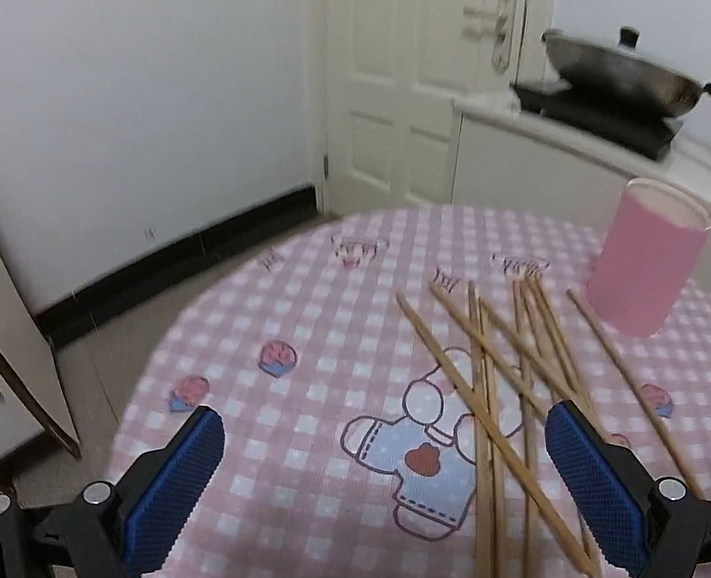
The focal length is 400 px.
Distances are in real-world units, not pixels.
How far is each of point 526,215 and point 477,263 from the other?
0.425ft

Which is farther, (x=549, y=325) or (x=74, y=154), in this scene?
(x=74, y=154)

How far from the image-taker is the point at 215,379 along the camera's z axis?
0.827ft

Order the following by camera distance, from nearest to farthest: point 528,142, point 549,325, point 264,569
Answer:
1. point 264,569
2. point 549,325
3. point 528,142

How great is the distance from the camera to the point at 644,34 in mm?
618

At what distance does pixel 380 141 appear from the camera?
144.1 cm

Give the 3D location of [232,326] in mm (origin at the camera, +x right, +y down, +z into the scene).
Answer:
(-91, 28, 292)

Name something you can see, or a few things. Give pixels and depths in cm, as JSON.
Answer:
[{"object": "pink checked desk", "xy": [317, 544], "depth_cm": 17.0}, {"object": "pink cup", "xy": [647, 256], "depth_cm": 24.0}]

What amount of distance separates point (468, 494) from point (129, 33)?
1468 mm

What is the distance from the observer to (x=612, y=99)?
0.516 m

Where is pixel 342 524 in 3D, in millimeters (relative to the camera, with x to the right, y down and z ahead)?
(-8, 118, 179)

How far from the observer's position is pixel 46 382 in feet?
2.978

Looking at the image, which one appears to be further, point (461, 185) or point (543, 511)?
point (461, 185)

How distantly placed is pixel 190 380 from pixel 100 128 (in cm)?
127.1

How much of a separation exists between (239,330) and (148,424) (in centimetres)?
9.7

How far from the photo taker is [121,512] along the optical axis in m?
0.065

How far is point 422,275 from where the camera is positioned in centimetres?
33.9

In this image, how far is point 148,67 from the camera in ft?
3.579
